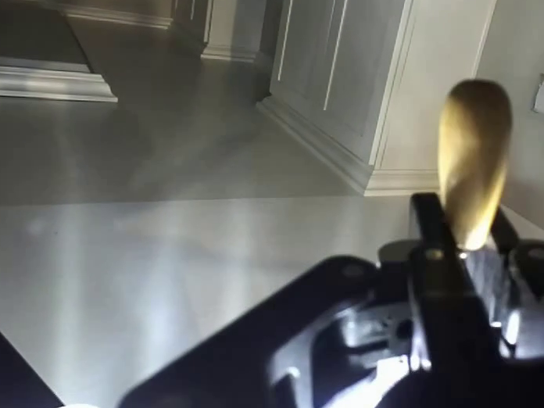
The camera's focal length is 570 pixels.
<question>How far off is the spot at x=134, y=69 from the spot at x=113, y=365 (millimetres)?</question>
<answer>1913 mm</answer>
<question>Does the spot at x=134, y=69 appear deeper in the image than the spot at x=113, y=365?</question>
<answer>yep</answer>
<question>What depth does the camera see the spot at x=540, y=354 at (millimetres)?</question>
<answer>108 mm</answer>
<question>Camera-to-spot at x=113, y=384 range (millimetres)?</question>
<answer>891 mm</answer>
<question>How much more distant than the spot at x=370, y=29 is the spot at x=43, y=84 (millimetres)?</question>
<answer>313 mm</answer>
<question>Estimate how far the spot at x=234, y=381 lies from the spot at x=370, y=29 in the physical scene. (Unit: millimetres)</question>
<answer>1814 mm</answer>
<question>How far does the spot at x=113, y=384 sit from the spot at x=43, y=84 (millimetres)?</question>
<answer>1485 mm</answer>
<question>What distance is the spot at x=234, y=381 from the camera at (millimetres)?</question>
<answer>92 mm</answer>
